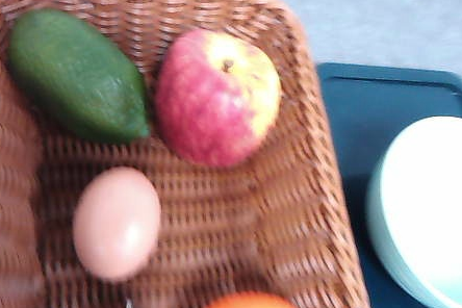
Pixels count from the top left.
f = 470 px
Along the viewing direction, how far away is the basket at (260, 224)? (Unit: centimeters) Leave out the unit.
30.8
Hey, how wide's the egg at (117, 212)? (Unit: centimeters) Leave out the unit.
4.4
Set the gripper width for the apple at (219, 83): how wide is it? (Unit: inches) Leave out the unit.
2.7
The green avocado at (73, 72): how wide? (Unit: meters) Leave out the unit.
0.051
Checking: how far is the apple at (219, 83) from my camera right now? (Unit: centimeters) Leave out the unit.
24.8
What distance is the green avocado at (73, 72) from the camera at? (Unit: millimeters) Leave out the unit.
244
